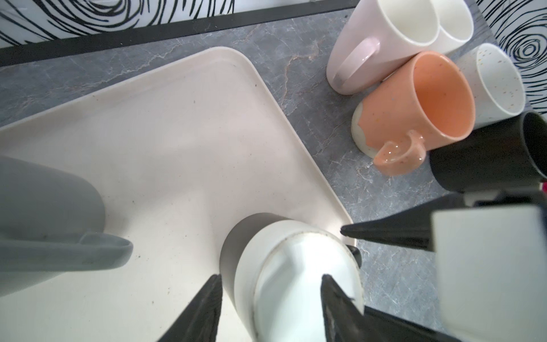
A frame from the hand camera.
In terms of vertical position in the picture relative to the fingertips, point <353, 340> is further down.
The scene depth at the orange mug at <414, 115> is 17.7 centimeters.
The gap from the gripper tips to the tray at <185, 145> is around 15.5 centimeters.
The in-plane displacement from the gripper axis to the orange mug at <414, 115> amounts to 13.5 centimeters right and 5.3 centimeters up.
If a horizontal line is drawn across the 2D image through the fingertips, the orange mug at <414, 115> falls above it.
